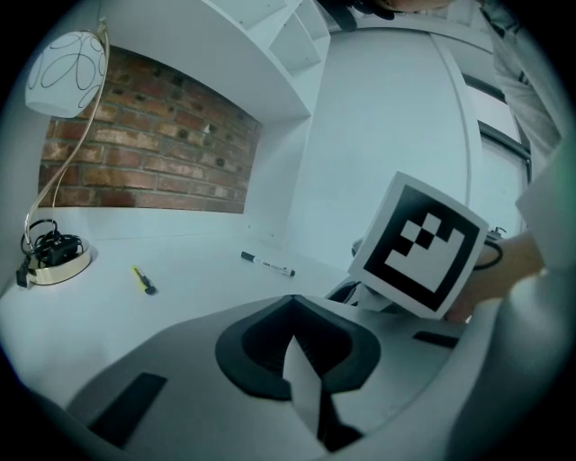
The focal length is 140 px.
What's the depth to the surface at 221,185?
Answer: 52.7 cm
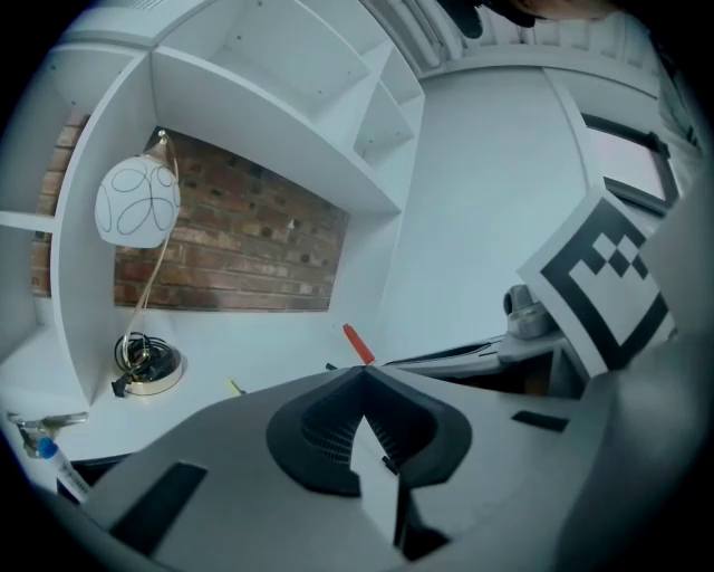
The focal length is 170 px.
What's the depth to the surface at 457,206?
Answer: 51.2 cm
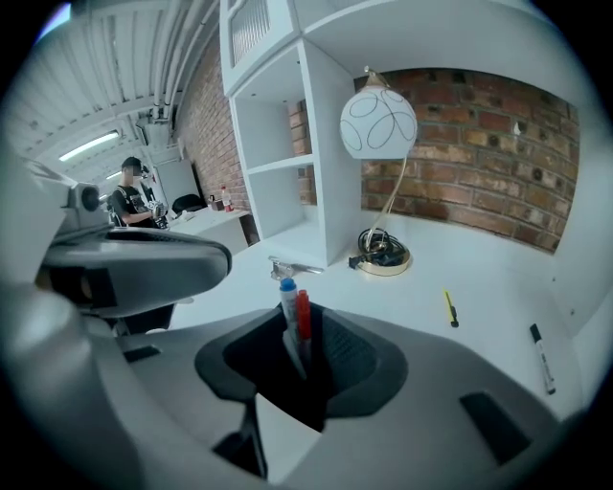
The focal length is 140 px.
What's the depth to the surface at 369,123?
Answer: 15.8 cm
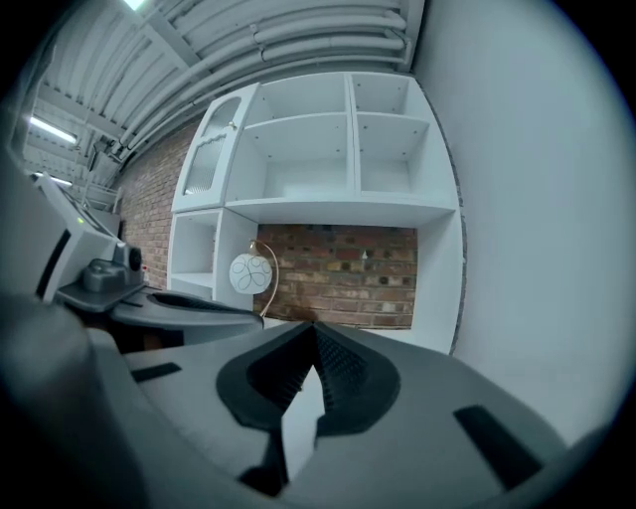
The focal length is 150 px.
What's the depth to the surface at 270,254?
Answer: 70.7 cm
